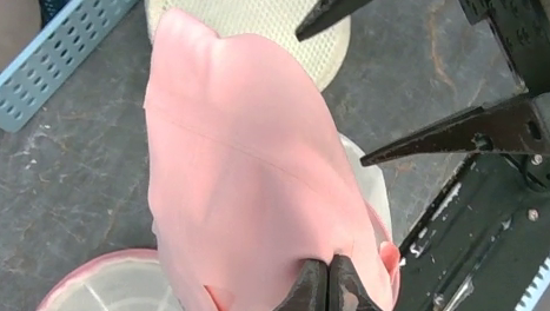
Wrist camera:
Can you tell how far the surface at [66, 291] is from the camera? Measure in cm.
41.5 cm
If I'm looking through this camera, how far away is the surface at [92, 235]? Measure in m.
0.434 m
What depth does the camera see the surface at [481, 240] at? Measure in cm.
45.4 cm
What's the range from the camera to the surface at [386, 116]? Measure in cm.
48.0 cm
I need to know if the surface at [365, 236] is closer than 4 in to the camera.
nope
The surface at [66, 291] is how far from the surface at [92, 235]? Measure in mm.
49 mm
